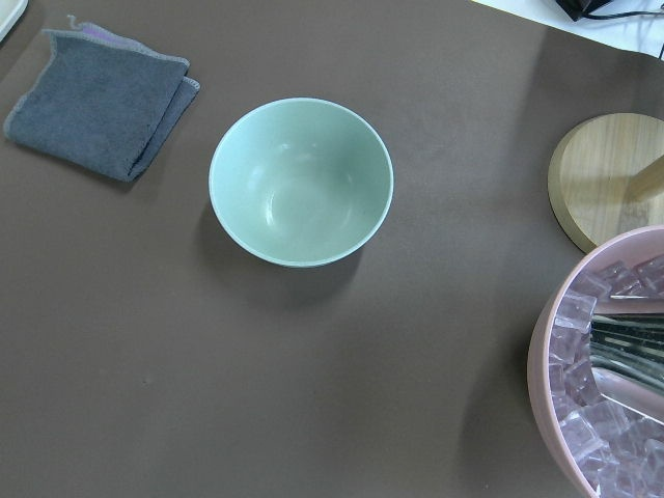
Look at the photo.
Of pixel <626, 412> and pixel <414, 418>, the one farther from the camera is pixel <414, 418>.
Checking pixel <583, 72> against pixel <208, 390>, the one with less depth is pixel <208, 390>.
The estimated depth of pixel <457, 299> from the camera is 38.2 centimetres.
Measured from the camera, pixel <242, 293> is 37.8 centimetres away.
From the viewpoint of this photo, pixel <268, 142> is 38.2 centimetres away.
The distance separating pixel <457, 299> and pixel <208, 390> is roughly 20.4 centimetres.
